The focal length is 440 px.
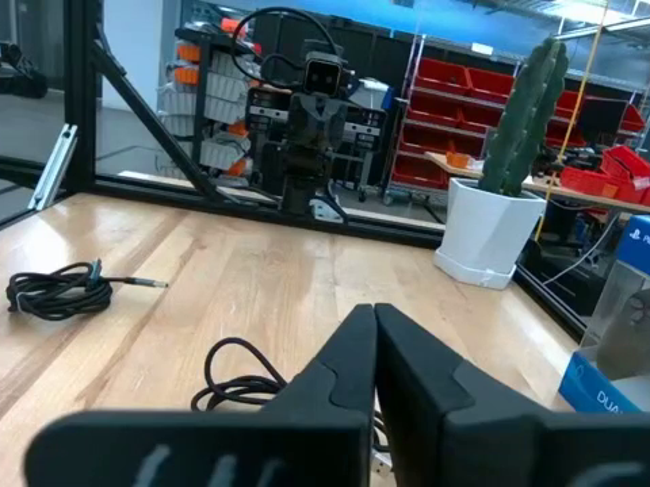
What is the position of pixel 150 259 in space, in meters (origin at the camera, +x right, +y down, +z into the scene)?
(-0.213, 0.019, 0.535)

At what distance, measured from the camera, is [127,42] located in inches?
177.31

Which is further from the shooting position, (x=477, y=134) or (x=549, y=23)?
(x=549, y=23)

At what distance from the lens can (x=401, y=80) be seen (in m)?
3.93

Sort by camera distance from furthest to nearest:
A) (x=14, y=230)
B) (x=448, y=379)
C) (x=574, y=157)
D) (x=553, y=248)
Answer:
(x=553, y=248), (x=574, y=157), (x=14, y=230), (x=448, y=379)

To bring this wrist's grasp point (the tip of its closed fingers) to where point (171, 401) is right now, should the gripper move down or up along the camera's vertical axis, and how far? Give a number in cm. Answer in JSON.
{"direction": "down", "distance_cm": 9.7}

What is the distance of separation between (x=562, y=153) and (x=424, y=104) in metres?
1.40

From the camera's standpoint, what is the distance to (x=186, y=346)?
0.38m

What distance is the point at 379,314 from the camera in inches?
3.82

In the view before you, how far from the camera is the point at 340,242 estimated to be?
2.333ft

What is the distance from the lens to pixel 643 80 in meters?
4.60

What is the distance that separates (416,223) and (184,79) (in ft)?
6.95

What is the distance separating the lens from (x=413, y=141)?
4094 millimetres

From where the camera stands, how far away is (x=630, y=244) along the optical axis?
0.36m

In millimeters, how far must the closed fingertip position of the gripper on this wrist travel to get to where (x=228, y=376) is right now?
280

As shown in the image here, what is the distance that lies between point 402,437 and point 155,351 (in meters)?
0.34

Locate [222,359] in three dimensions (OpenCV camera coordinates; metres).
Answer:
(-0.088, 0.100, 0.378)

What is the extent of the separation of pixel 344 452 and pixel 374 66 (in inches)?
165.39

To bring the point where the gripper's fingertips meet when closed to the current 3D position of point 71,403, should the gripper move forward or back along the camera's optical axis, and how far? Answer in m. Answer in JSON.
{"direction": "forward", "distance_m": 0.192}

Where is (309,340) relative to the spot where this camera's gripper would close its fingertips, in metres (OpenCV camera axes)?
(-0.027, 0.076, 0.323)

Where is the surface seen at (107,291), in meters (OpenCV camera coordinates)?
(-0.207, 0.046, 0.416)

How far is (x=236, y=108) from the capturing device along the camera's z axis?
2.60 meters

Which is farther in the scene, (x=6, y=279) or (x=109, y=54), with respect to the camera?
(x=109, y=54)

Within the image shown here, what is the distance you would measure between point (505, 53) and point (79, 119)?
438.3cm

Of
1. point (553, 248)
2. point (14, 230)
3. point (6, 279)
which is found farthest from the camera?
point (553, 248)

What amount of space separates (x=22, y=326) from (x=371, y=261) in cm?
43.8

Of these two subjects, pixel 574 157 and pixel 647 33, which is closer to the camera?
pixel 574 157
